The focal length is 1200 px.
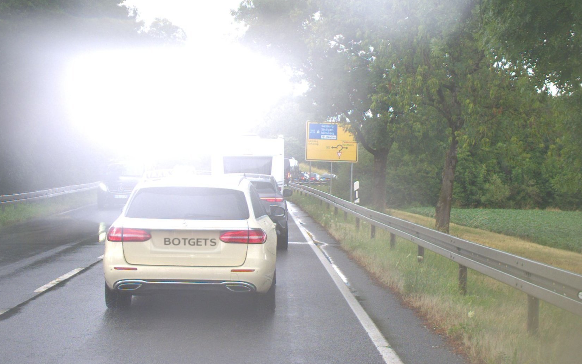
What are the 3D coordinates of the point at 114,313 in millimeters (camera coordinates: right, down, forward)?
(-1743, 1287, 11870)

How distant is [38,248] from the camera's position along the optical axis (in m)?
22.6

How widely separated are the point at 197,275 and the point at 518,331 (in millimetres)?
3157

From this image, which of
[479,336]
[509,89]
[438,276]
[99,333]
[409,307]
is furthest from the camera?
[509,89]

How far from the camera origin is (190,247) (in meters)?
12.0

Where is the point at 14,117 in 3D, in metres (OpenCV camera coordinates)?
(-10.42, -2.39, 45.23)

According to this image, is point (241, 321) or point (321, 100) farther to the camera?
point (321, 100)

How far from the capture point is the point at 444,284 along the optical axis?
1529cm

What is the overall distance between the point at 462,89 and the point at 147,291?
26662mm

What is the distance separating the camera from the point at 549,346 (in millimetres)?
10404

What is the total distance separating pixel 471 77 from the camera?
1391 inches

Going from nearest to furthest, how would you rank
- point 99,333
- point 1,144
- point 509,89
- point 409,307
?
1. point 99,333
2. point 409,307
3. point 509,89
4. point 1,144

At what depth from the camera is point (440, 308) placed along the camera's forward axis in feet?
43.6

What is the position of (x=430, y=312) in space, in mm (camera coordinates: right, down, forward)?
(1522, 1410, 13151)

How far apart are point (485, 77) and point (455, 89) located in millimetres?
1218

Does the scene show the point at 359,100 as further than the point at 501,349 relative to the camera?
Yes

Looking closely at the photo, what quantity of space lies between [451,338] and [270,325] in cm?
181

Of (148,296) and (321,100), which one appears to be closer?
(148,296)

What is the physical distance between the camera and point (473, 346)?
34.6ft

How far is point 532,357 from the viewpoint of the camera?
9691 millimetres

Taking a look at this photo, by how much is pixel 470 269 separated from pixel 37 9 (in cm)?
2903

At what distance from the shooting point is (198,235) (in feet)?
39.2

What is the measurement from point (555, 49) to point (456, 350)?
639cm
